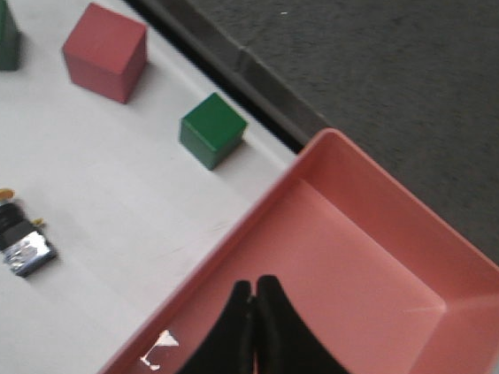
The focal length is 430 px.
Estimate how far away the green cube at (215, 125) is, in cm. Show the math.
True size ≈ 6.1 cm
Opposite edges: (190, 151), (232, 109)
Size in the image = √((232 − 190)² + (151 − 109)²) = 59 px
Distance from the camera = focal length × true size ÷ size in the image = 430 × 6.1 ÷ 59 = 44.5 cm
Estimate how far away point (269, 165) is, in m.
0.465
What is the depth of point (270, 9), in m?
0.408
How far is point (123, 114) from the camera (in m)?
0.450
